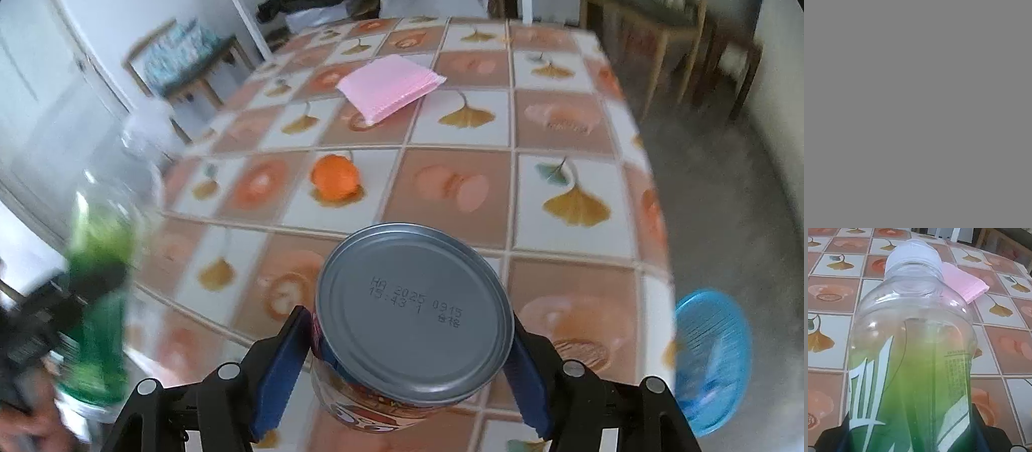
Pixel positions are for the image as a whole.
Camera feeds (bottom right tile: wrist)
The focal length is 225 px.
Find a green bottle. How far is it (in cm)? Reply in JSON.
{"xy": [912, 414], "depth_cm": 8.7}
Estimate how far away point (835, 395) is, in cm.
22.4
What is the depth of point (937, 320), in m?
0.100
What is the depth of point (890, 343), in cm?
9.5
